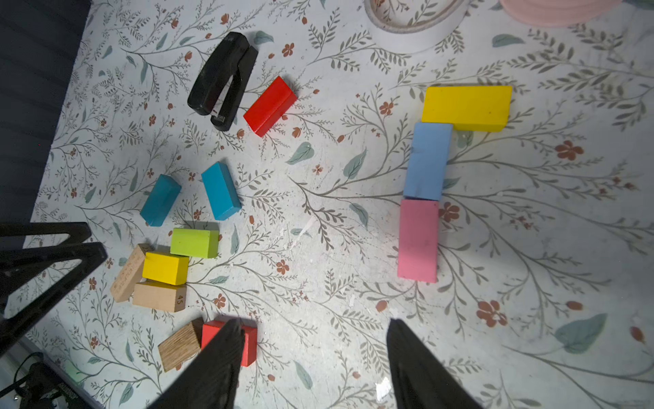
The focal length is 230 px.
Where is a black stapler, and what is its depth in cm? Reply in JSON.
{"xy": [232, 58], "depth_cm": 26.4}
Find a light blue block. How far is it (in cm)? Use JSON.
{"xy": [432, 135], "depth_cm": 19.1}
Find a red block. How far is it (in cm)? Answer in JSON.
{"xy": [278, 97], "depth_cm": 25.3}
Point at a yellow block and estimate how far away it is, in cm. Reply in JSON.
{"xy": [473, 108], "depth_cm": 18.3}
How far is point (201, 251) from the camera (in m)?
0.262
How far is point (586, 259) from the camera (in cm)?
15.9
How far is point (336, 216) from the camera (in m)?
0.226
